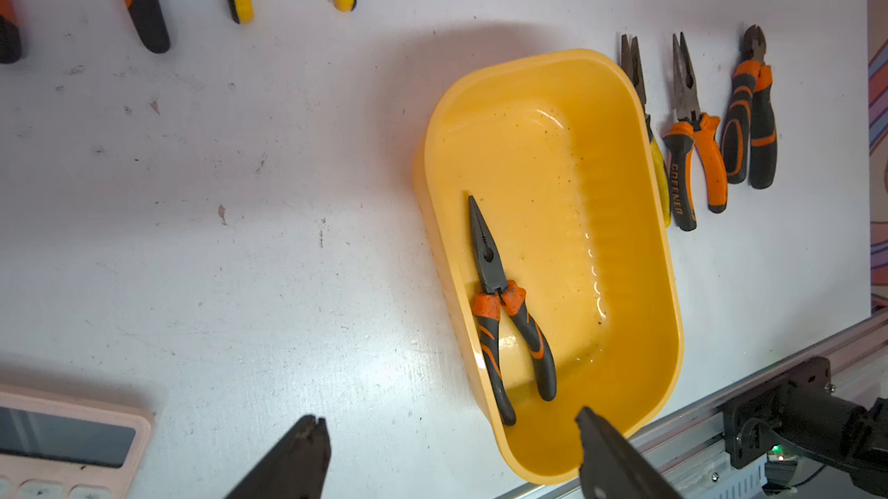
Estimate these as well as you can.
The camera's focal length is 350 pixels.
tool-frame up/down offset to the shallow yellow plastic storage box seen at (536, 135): up by 2.9 centimeters
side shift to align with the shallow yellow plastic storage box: right by 7.0 centimeters
